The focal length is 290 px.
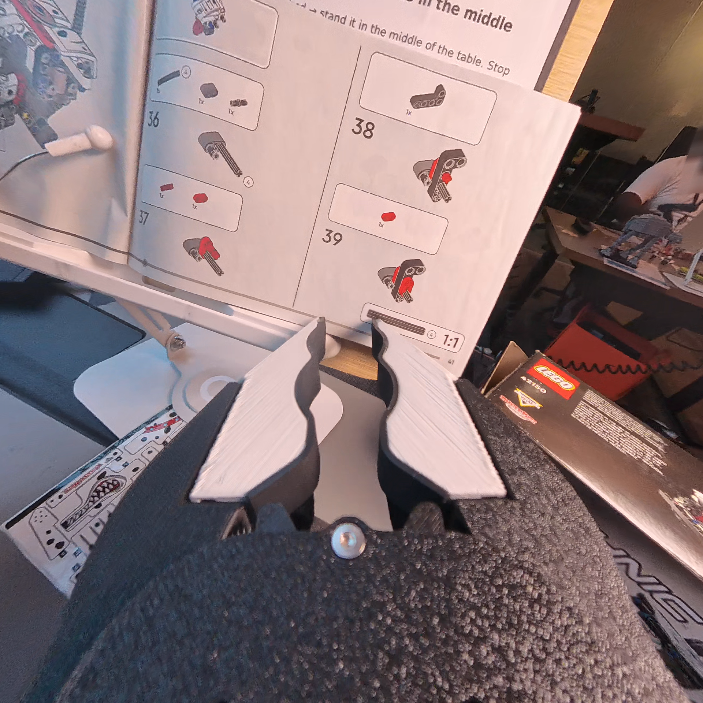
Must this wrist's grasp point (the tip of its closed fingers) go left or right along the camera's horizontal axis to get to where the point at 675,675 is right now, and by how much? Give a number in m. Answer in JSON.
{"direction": "right", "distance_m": 0.165}

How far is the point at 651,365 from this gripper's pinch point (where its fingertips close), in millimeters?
1932

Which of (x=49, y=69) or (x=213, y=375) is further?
(x=213, y=375)

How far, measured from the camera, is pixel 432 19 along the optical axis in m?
0.118

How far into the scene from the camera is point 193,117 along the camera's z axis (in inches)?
5.16

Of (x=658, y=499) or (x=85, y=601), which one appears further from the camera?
(x=658, y=499)

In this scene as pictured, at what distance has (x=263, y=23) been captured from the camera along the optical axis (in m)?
0.121

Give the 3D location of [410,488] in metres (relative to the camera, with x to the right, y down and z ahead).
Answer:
(0.014, 0.032, 0.070)

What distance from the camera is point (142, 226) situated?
0.484ft

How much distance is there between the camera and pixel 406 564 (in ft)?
0.160

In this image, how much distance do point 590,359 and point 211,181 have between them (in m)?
1.901

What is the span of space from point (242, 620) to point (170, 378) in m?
0.313

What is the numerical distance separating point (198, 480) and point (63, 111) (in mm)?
191

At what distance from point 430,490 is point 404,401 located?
28 mm

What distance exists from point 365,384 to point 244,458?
0.310 m

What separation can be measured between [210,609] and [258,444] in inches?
1.33

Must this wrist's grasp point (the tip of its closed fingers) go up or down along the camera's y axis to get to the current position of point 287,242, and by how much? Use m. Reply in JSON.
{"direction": "up", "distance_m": 0.037}

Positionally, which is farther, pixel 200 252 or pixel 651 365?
pixel 651 365

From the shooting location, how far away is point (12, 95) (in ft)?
0.462

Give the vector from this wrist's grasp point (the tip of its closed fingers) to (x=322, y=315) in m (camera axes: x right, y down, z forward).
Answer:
(-0.014, -0.004, -0.004)

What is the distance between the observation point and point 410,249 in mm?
138

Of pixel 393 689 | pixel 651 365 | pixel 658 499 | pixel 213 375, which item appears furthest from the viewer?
pixel 651 365

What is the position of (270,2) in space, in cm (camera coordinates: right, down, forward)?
(-3.3, -14.1, 11.9)

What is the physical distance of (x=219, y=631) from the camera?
0.137ft

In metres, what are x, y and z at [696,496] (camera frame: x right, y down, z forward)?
(0.191, 0.080, 0.163)

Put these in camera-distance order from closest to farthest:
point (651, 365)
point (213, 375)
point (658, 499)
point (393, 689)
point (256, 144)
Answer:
point (393, 689) → point (256, 144) → point (658, 499) → point (213, 375) → point (651, 365)

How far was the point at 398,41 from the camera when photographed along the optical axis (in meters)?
0.122
